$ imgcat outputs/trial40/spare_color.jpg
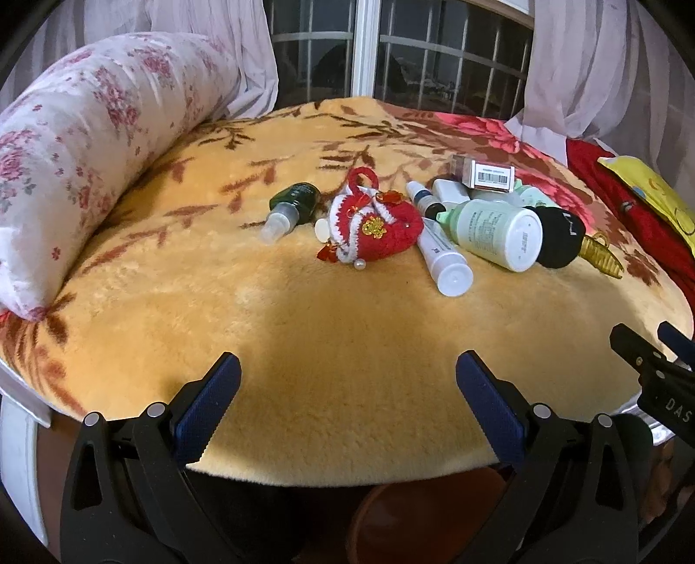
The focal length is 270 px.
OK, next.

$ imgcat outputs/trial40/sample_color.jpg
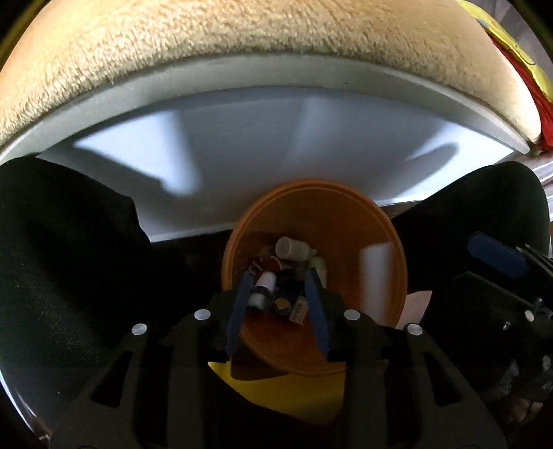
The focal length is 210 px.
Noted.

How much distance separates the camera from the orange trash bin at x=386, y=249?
27.2 cm
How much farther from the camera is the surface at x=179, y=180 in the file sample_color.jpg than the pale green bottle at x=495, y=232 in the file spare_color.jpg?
2.9 cm
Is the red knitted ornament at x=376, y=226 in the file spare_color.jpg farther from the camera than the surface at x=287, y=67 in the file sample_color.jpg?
Yes
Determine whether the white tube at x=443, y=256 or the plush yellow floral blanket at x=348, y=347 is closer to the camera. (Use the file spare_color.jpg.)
The plush yellow floral blanket
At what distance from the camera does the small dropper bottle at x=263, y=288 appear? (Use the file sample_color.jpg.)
40.9 cm
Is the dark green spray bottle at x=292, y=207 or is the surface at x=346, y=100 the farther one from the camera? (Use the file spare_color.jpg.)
The surface at x=346, y=100
